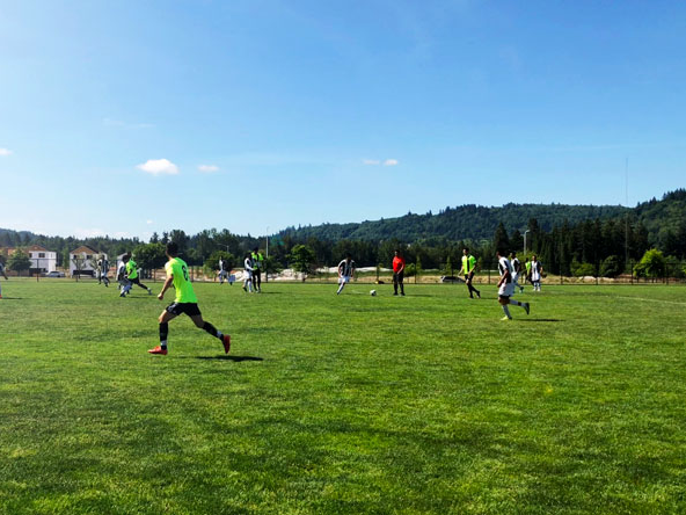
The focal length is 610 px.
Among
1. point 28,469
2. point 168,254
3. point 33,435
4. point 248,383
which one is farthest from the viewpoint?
point 168,254

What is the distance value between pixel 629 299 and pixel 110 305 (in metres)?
23.1

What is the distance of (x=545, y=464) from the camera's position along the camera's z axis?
16.3ft

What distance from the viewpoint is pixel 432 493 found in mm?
4331

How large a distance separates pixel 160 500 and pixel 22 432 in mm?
2249

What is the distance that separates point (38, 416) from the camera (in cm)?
608

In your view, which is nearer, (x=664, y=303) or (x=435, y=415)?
(x=435, y=415)

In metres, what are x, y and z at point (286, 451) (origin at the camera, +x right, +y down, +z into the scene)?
(-0.47, 1.63, 5.14)

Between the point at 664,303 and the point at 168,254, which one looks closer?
the point at 168,254

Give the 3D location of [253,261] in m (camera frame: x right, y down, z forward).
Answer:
(-4.57, 0.21, 30.95)

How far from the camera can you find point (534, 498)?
4308mm

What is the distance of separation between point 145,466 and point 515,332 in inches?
429

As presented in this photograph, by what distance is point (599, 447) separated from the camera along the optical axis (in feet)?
18.0

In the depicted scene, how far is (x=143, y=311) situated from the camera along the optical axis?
64.1 feet

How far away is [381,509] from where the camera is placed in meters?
4.06

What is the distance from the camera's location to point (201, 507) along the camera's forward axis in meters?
4.01

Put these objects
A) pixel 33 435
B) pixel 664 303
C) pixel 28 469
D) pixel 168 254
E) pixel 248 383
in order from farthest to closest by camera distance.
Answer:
1. pixel 664 303
2. pixel 168 254
3. pixel 248 383
4. pixel 33 435
5. pixel 28 469

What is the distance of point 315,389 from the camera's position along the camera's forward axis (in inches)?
299

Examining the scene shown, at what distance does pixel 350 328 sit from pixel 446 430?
28.7 feet

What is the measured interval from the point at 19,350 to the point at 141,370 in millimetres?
3141

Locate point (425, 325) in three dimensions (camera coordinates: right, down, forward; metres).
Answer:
(2.06, 1.70, 15.55)

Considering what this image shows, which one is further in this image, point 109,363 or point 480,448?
point 109,363

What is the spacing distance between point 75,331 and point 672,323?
49.7ft
